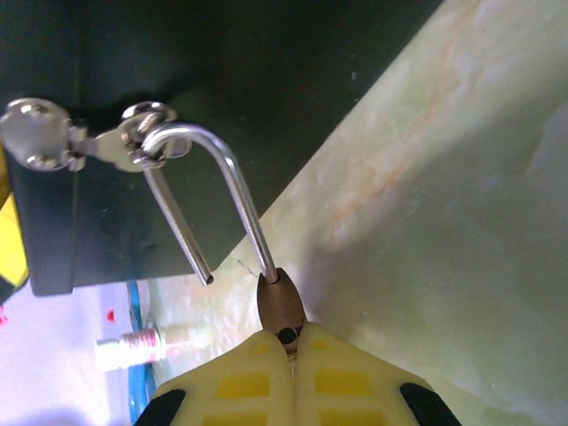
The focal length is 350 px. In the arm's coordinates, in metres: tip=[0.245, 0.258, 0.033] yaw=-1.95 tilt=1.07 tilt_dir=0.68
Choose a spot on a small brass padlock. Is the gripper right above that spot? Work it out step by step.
Small brass padlock: at (281, 306)
Going straight down, the gripper lands at: (357, 332)
Error right in the picture: about -0.011 m
Error up in the picture: about 0.009 m
Picture right, in the arm's axes = (cos(yaw), sin(yaw)) = (cos(-1.95), sin(-1.95)) = (-0.370, -0.929)
Picture up, in the arm's axes = (-sin(yaw), cos(yaw)) = (0.929, -0.370)
Move = error right * picture right + error up * picture up = -0.011 * (-0.370, -0.929) + 0.009 * (0.929, -0.370) = (0.012, 0.007) m
New position = tip + move = (0.245, 0.258) + (0.012, 0.007) = (0.257, 0.265) m
Distance to move = sqrt(0.012^2 + 0.007^2) = 0.014 m
Lined up (within 0.02 m)? 0.014 < 0.02, so yes
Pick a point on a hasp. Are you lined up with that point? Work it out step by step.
Hasp: at (90, 143)
Going straight down, the gripper lands at: (357, 332)
Error right in the picture: about -0.010 m
Error up in the picture: about 0.053 m
Picture right, in the arm's axes = (cos(yaw), sin(yaw)) = (cos(-1.95), sin(-1.95)) = (-0.370, -0.929)
Picture up, in the arm's axes = (-sin(yaw), cos(yaw)) = (0.929, -0.370)
Move = error right * picture right + error up * picture up = -0.010 * (-0.370, -0.929) + 0.053 * (0.929, -0.370) = (0.053, -0.010) m
New position = tip + move = (0.245, 0.258) + (0.053, -0.010) = (0.298, 0.248) m
Distance to move = sqrt(0.053^2 + (-0.010)^2) = 0.054 m
Lined up (within 0.02 m)? 0.054 >= 0.02, so no
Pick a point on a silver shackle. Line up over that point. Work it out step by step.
Silver shackle: at (232, 190)
Going straight down, the gripper lands at: (357, 332)
Error right in the picture: about -0.006 m
Error up in the picture: about 0.043 m
Picture right, in the arm's axes = (cos(yaw), sin(yaw)) = (cos(-1.95), sin(-1.95)) = (-0.370, -0.929)
Picture up, in the arm's axes = (-sin(yaw), cos(yaw)) = (0.929, -0.370)
Move = error right * picture right + error up * picture up = -0.006 * (-0.370, -0.929) + 0.043 * (0.929, -0.370) = (0.042, -0.010) m
New position = tip + move = (0.245, 0.258) + (0.042, -0.010) = (0.287, 0.248) m
Distance to move = sqrt(0.042^2 + (-0.010)^2) = 0.043 m
Lined up to begin with (within 0.02 m)? 0.043 >= 0.02, so no
